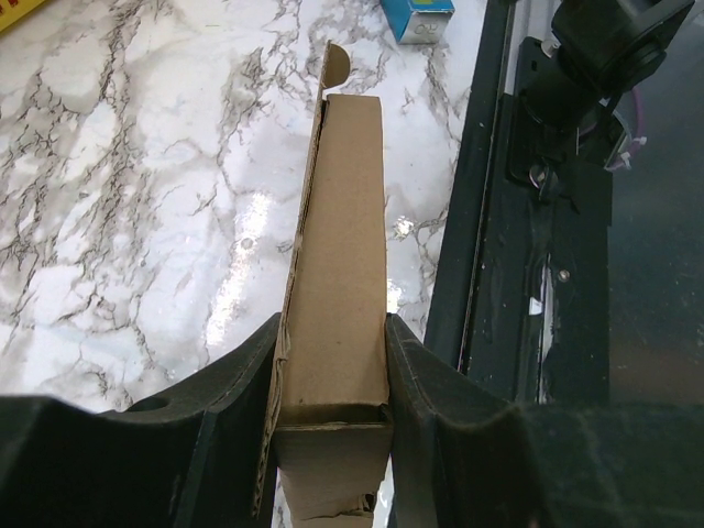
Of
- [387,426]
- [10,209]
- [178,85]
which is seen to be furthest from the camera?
[178,85]

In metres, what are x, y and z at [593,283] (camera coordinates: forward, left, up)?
(0.383, -0.214, -0.012)

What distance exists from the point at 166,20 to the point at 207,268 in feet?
0.806

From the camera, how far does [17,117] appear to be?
0.324m

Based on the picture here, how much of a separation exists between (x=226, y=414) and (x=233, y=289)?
0.822ft

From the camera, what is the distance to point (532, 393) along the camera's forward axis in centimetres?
33.4

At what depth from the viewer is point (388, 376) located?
0.115 m

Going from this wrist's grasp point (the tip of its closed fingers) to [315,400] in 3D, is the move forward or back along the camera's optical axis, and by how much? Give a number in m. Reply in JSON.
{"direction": "back", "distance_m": 0.038}

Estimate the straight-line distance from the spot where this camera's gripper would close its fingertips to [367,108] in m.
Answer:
0.136

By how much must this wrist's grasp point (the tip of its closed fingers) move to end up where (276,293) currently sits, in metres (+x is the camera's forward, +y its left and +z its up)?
(0.170, 0.052, 0.001)

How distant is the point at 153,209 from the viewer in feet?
1.054

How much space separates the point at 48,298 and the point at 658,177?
0.565m

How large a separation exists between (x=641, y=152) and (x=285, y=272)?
40.8cm

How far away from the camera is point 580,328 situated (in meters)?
0.364

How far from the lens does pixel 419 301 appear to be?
0.342 m

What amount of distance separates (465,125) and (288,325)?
1.172 ft

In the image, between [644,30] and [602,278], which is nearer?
[644,30]

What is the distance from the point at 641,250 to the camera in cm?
41.1

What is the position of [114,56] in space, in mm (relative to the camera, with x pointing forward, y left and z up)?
(361, 204, 180)

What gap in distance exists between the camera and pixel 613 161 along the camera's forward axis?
0.444 metres

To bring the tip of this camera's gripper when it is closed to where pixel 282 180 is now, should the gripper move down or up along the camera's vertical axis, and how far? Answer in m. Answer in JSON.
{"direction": "up", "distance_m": 0.091}

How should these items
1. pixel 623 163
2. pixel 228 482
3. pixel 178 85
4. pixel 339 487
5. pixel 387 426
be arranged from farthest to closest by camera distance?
pixel 623 163
pixel 178 85
pixel 339 487
pixel 387 426
pixel 228 482

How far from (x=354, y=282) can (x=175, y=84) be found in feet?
1.032

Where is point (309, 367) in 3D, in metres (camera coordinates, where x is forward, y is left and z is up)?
(0.118, 0.012, -0.027)

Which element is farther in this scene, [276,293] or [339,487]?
[276,293]

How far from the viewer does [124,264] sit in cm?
30.3

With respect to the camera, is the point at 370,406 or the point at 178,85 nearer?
the point at 370,406
